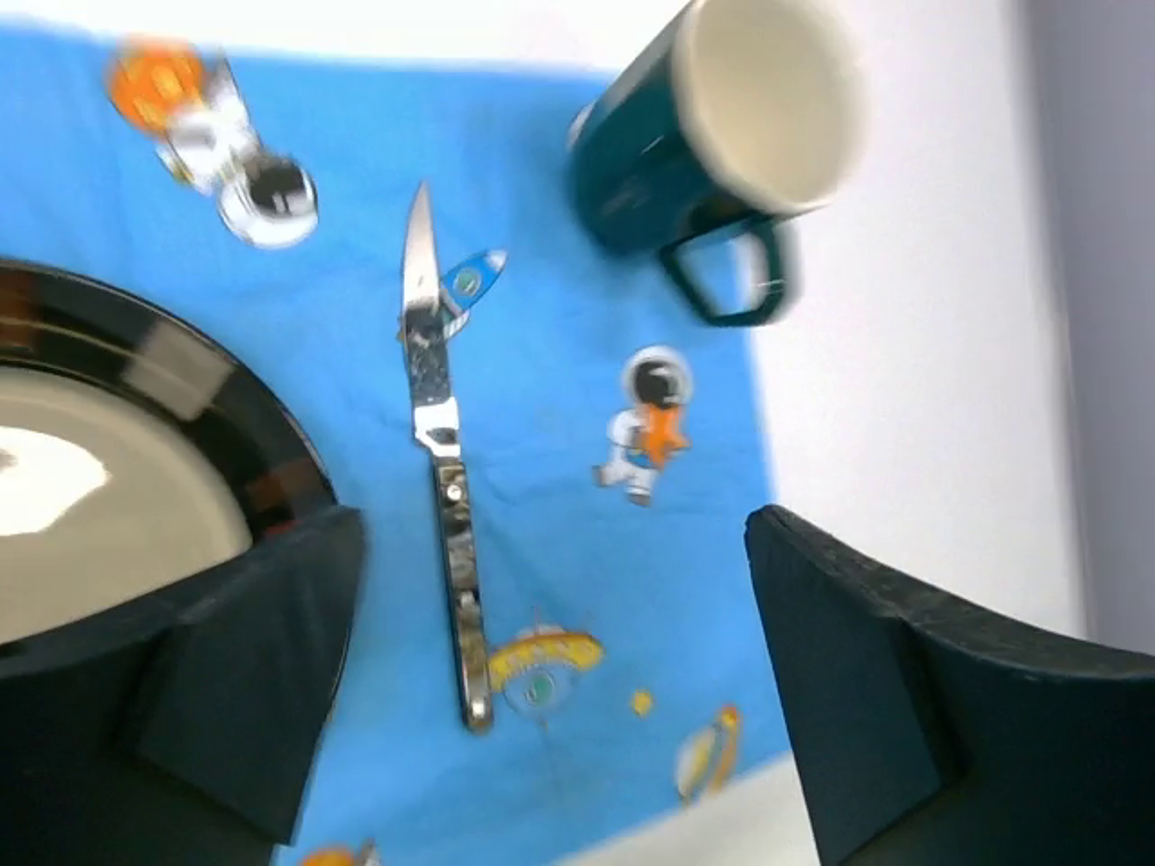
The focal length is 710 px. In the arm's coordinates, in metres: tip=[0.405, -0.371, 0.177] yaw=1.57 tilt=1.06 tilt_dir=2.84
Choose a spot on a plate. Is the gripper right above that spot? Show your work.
Plate: at (154, 459)
Where the gripper would land: (386, 515)
Gap right in the image ≈ -0.085 m
Gap up in the image ≈ 0.021 m
Image right, in the arm's axes = (cos(yaw), sin(yaw)) = (cos(1.57), sin(1.57)) = (0.001, 1.000)
Image up, in the arm's axes = (-sin(yaw), cos(yaw)) = (-1.000, 0.001)
Move = gap right × image right + gap up × image up = -0.085 × (0.001, 1.000) + 0.021 × (-1.000, 0.001) = (-0.021, -0.085) m
Goal = tip + move = (0.405, -0.371) + (-0.021, -0.085) = (0.384, -0.456) m
Length of the move = √((-0.021)² + (-0.085)²) = 0.088 m
Lined up (within 0.02 m)? 0.088 ≥ 0.02, so no
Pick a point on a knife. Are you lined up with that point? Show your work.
Knife: at (426, 356)
Where the gripper would land: (386, 515)
Gap right in the image ≈ 0.015 m
Gap up in the image ≈ 0.069 m
Image right, in the arm's axes = (cos(yaw), sin(yaw)) = (cos(1.57), sin(1.57)) = (0.001, 1.000)
Image up, in the arm's axes = (-sin(yaw), cos(yaw)) = (-1.000, 0.001)
Move = gap right × image right + gap up × image up = 0.015 × (0.001, 1.000) + 0.069 × (-1.000, 0.001) = (-0.069, 0.015) m
Goal = tip + move = (0.405, -0.371) + (-0.069, 0.015) = (0.336, -0.356) m
Length of the move = √((-0.069)² + 0.015²) = 0.071 m
Lined up (within 0.02 m)? 0.071 ≥ 0.02, so no
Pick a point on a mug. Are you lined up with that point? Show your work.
Mug: at (731, 125)
Where the gripper would land: (386, 515)
Gap right in the image ≈ 0.095 m
Gap up in the image ≈ 0.140 m
Image right, in the arm's axes = (cos(yaw), sin(yaw)) = (cos(1.57), sin(1.57)) = (0.001, 1.000)
Image up, in the arm's axes = (-sin(yaw), cos(yaw)) = (-1.000, 0.001)
Move = gap right × image right + gap up × image up = 0.095 × (0.001, 1.000) + 0.140 × (-1.000, 0.001) = (-0.140, 0.095) m
Goal = tip + move = (0.405, -0.371) + (-0.140, 0.095) = (0.265, -0.276) m
Length of the move = √((-0.140)² + 0.095²) = 0.169 m
Lined up (within 0.02 m)? 0.169 ≥ 0.02, so no
